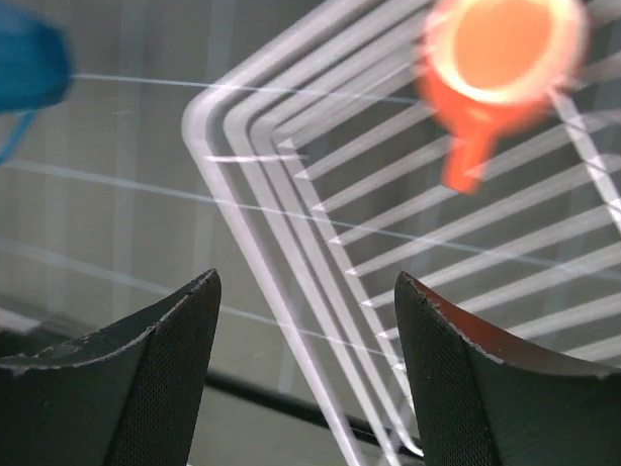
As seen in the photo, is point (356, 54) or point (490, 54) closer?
point (490, 54)

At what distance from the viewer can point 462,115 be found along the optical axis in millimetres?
189

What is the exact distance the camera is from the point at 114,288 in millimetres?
454

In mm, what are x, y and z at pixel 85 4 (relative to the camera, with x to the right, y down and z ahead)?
(-236, -240, 412)

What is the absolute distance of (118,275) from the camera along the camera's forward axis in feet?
1.47

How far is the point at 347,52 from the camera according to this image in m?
0.32

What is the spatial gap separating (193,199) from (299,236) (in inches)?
4.67

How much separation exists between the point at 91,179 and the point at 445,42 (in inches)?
15.97

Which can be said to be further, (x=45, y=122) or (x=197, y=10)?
(x=45, y=122)

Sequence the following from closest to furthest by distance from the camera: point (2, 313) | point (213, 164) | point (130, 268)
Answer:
point (213, 164), point (130, 268), point (2, 313)

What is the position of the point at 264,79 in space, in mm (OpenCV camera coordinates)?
(-41, -138, 354)

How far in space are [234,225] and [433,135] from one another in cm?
20.0

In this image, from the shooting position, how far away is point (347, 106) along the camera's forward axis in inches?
13.02

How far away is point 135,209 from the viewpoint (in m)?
0.43

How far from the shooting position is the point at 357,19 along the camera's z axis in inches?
12.50

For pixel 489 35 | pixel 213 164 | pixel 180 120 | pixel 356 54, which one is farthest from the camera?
pixel 180 120

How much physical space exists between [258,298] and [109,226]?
19.6 cm

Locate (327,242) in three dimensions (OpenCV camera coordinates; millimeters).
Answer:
(15, 8, 355)

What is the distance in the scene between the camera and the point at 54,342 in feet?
1.63

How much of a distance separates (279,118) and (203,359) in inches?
10.56

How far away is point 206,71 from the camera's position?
372 mm

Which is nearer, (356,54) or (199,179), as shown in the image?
(356,54)

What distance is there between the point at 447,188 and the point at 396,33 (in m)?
0.13
